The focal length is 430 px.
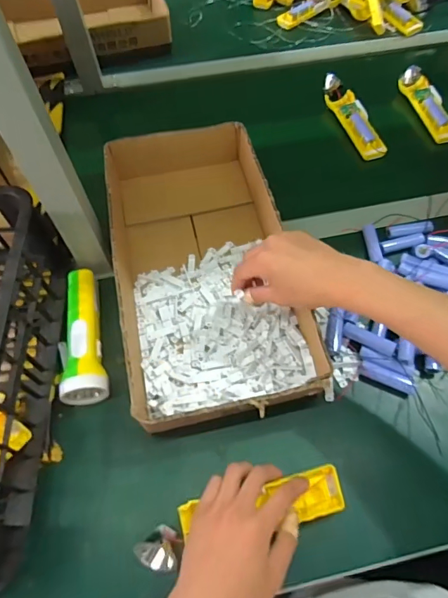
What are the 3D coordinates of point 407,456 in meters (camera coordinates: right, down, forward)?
(0.210, 0.178, 0.504)

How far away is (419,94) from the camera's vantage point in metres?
0.760

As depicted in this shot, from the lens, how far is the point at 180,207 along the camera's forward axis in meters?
0.662

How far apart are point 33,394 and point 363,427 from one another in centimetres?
38.3

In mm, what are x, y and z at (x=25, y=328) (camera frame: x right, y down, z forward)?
(-219, 31, 491)

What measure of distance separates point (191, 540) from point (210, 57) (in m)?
0.931

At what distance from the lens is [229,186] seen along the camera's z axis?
2.202 ft

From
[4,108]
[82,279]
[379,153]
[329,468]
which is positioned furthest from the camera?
[379,153]

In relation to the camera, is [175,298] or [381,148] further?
[381,148]

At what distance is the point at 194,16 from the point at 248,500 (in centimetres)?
100.3

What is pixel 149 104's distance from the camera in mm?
1103

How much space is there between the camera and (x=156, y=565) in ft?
1.503

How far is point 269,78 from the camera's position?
3.169 ft

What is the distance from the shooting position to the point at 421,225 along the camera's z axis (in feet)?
2.045

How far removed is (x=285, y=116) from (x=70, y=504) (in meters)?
0.900

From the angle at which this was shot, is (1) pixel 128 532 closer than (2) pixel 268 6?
Yes

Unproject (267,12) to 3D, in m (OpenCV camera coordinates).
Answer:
(0.104, -0.681, 0.966)

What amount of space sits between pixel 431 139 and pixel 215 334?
54.9 centimetres

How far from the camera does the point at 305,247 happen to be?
0.436 metres

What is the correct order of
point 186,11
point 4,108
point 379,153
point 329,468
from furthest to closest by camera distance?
point 186,11, point 379,153, point 329,468, point 4,108

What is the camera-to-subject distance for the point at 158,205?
25.88 inches

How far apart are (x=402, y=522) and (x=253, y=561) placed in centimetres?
18.3
